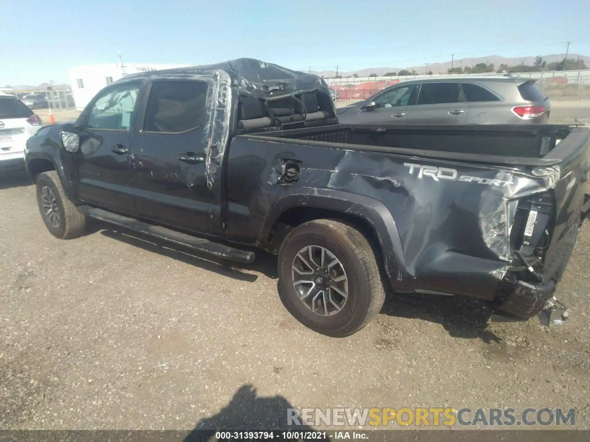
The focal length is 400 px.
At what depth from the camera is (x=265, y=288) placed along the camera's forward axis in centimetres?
366

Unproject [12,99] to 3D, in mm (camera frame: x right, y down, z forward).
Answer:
(-5343, -2292, 7566)

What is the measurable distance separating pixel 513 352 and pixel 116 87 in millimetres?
4365

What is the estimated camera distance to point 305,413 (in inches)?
91.3

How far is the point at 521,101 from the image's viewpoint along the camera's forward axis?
715 centimetres

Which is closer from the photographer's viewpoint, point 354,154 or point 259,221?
point 354,154

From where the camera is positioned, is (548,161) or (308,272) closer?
(548,161)

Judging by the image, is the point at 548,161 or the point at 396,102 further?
the point at 396,102

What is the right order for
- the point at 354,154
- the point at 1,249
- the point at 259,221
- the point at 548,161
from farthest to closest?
the point at 1,249 → the point at 259,221 → the point at 354,154 → the point at 548,161

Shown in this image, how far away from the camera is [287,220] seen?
313cm

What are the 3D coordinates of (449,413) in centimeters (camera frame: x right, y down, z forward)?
(88, 110, 228)

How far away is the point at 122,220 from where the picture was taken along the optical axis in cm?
417

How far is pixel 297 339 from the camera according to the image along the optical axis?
9.68 ft

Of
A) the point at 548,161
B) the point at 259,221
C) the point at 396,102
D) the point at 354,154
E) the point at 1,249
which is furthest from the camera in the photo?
the point at 396,102

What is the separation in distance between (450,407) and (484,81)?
22.6ft

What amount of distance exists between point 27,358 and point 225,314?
140cm

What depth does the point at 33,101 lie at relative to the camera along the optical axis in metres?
35.0

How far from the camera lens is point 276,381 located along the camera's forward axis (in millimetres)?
2545

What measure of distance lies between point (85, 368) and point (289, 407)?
4.67ft

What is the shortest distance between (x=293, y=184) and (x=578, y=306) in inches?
97.4

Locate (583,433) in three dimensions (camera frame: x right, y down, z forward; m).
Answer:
(1.52, 1.12, 2.12)

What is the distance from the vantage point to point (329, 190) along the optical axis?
265 centimetres

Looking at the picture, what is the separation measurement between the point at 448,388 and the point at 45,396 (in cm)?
248
